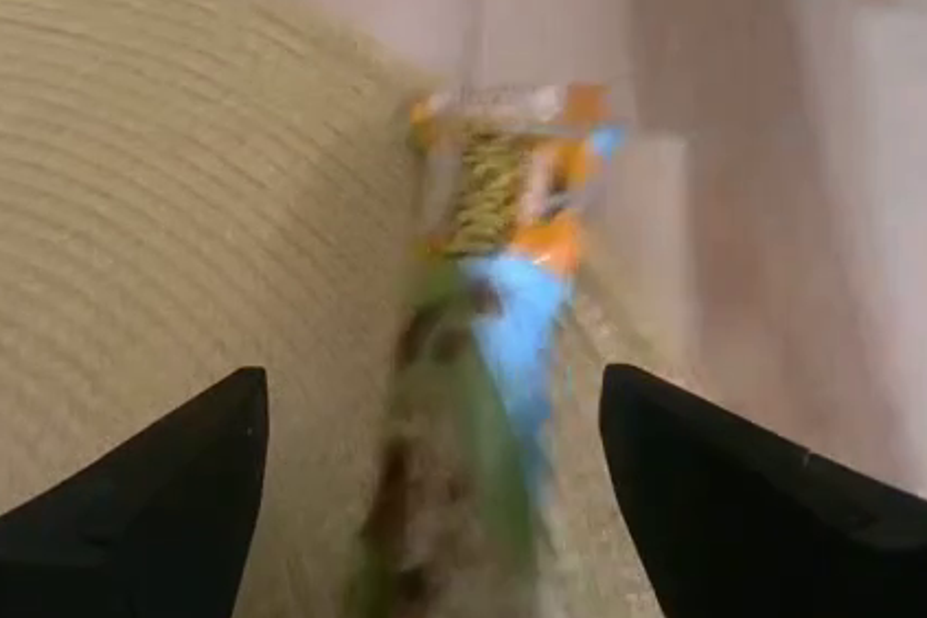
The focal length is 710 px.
| fingertip move to the tan foil-wrapped granola bar at 498,270 (centimeters; count left and up and forward as positive) | (-1.0, +1.5, +1.4) |
